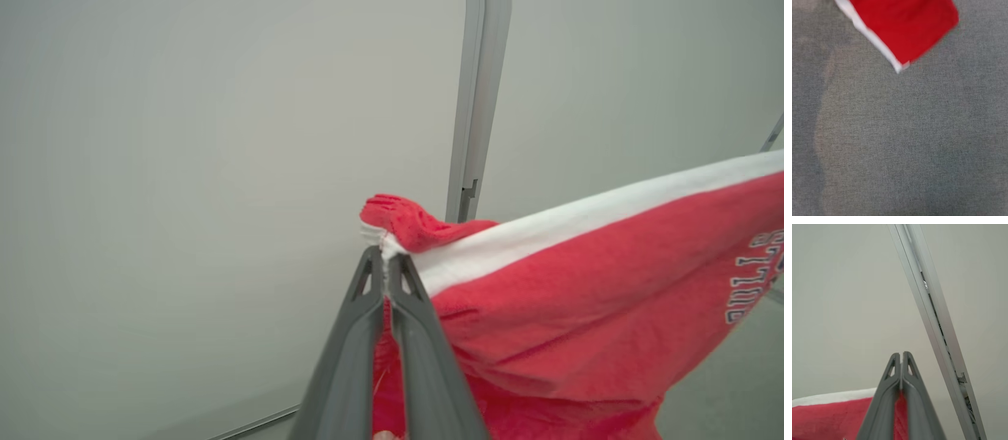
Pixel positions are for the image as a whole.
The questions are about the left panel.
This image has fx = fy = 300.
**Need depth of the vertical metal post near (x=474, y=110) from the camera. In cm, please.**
42.6 centimeters

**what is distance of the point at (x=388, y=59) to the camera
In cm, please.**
32.9 centimeters

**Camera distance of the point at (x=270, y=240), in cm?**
38.0 centimeters

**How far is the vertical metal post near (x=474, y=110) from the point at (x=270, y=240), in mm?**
326 millimeters

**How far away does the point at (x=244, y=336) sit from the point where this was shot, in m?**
0.440 meters

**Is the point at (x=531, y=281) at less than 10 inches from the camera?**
yep

